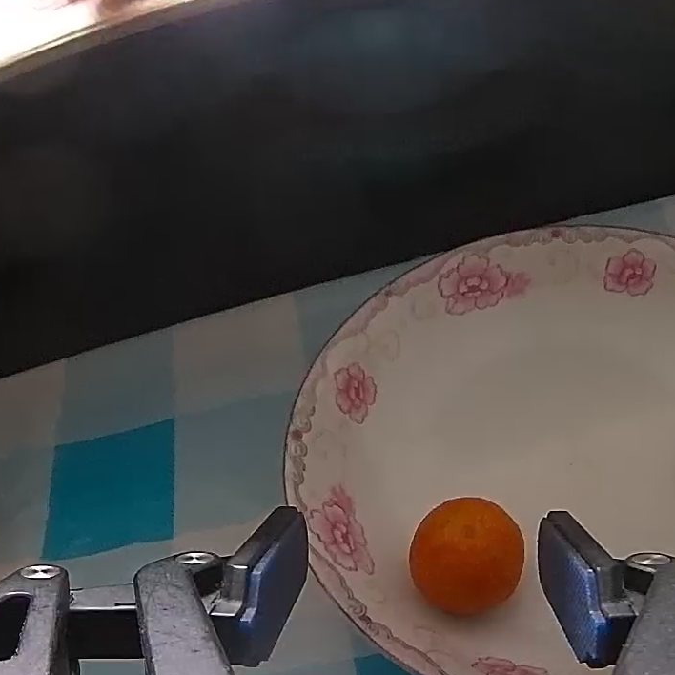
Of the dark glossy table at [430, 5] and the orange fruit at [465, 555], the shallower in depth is the orange fruit.
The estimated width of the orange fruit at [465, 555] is 3.2 cm.
